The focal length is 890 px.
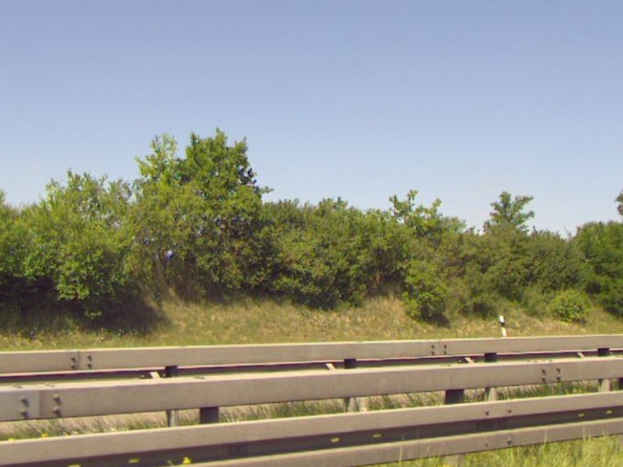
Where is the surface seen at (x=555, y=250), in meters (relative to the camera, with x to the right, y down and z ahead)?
(13.73, 0.95, 53.41)

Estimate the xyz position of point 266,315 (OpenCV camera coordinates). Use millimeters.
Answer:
(-2018, 3404, 38072)

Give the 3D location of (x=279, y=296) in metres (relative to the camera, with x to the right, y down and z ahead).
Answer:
(-1.50, 2.72, 40.06)

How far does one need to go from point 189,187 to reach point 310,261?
6.99m

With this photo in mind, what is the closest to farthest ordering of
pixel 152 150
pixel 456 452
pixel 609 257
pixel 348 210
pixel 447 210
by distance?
pixel 456 452 → pixel 152 150 → pixel 348 210 → pixel 447 210 → pixel 609 257

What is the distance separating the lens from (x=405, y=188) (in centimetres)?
4808

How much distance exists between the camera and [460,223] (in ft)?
168

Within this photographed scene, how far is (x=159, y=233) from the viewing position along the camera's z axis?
1421 inches

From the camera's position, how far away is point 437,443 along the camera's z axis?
5.67m

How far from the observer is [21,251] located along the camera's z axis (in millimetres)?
30520

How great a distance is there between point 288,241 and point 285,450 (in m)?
35.7

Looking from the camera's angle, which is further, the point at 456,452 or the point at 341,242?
the point at 341,242

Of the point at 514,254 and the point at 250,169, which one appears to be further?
the point at 514,254

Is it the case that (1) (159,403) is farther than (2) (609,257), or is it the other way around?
(2) (609,257)

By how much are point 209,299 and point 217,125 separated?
8.32 m

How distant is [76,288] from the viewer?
33.9 metres

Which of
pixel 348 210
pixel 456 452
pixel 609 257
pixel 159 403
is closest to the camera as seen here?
pixel 159 403

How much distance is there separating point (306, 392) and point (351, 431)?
0.34m

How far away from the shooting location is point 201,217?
3774 cm

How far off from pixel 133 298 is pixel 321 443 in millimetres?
30973

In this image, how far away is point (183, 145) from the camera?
41334mm

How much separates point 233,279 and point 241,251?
148cm

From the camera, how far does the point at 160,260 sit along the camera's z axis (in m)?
37.3
